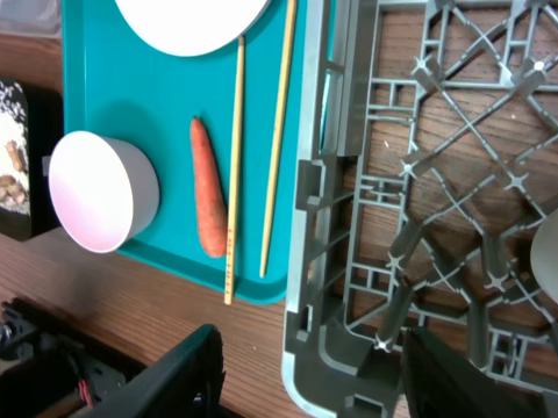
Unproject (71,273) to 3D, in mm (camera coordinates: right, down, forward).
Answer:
(-265, 83, 507)

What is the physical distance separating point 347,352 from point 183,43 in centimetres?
29.8

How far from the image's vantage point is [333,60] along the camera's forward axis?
8.91 inches

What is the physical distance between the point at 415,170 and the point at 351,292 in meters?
0.122

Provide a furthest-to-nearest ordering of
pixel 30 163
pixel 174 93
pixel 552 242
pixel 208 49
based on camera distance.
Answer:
pixel 30 163
pixel 174 93
pixel 208 49
pixel 552 242

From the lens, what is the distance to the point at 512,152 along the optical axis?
243 millimetres

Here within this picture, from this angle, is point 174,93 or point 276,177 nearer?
point 276,177

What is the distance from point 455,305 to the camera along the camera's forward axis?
27.6 centimetres

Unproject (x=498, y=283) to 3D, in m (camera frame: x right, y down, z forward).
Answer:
(0.110, 0.038, 0.180)

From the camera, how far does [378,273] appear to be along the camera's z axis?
29.8 centimetres

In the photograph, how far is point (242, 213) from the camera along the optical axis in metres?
0.356

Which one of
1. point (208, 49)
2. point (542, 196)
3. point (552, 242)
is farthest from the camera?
point (208, 49)

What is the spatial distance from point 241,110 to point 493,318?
26.0 cm

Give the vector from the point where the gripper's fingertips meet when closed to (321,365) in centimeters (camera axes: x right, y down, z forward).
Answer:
(2.3, 7.9, 17.7)

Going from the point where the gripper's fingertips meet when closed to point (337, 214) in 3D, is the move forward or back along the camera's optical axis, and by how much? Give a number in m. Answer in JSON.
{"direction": "forward", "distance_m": 0.181}

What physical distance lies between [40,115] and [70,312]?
25.6 cm

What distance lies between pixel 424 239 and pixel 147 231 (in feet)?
0.961

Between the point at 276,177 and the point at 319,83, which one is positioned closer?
the point at 319,83

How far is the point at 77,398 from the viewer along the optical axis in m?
0.497

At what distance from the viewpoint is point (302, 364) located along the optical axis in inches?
9.99

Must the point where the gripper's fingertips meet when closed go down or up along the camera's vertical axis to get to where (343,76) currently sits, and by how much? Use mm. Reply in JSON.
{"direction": "up", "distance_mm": 116}

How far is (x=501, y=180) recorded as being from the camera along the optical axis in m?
0.243

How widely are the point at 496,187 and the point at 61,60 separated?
464 millimetres

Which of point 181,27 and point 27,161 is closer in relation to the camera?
point 181,27

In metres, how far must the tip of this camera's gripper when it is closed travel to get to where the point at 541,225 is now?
0.195

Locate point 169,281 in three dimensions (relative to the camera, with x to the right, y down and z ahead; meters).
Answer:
(-0.120, 0.080, 0.427)

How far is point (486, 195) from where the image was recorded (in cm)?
25.6
